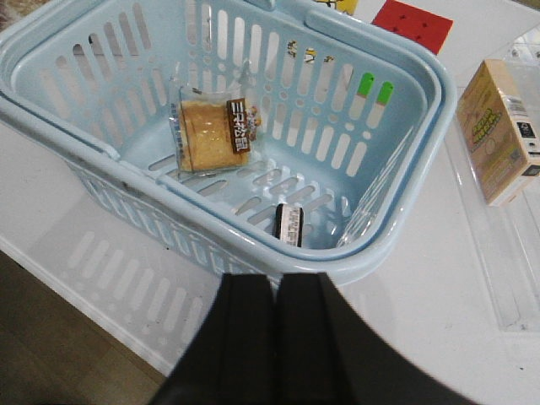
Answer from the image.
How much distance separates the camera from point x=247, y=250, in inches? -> 9.2 in
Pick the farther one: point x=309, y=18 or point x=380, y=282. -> Point x=380, y=282
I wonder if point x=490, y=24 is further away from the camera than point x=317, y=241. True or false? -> True
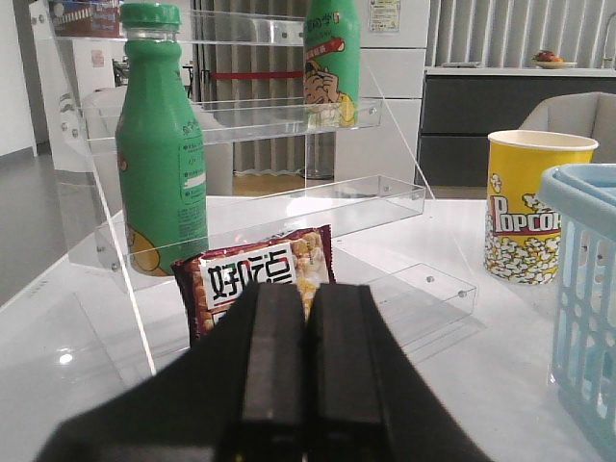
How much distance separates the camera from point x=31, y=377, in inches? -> 16.4 in
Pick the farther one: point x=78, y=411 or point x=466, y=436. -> Point x=78, y=411
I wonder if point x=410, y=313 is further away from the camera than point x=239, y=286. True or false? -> True
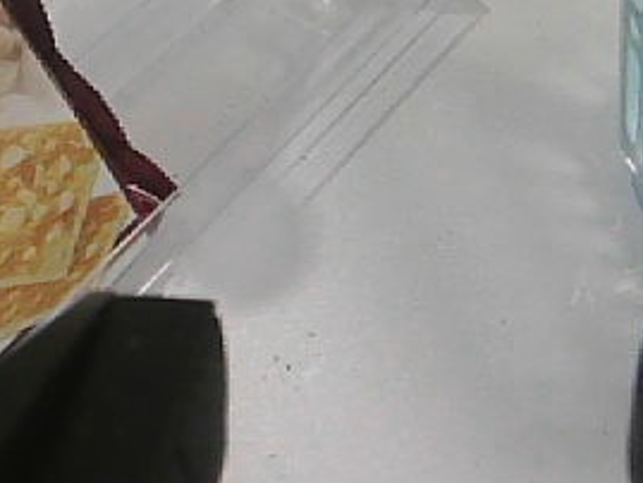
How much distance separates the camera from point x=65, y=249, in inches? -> 16.2 in
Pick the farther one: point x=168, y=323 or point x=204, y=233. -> Point x=204, y=233
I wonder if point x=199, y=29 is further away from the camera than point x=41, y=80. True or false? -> True
